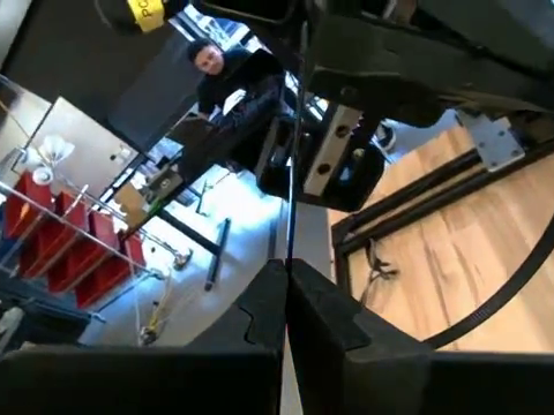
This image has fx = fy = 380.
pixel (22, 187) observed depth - 10.6 feet
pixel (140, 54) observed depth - 10.6 feet
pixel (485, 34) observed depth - 0.3 feet
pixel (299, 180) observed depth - 0.6 feet
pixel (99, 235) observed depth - 11.4 feet
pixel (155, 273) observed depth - 12.4 feet
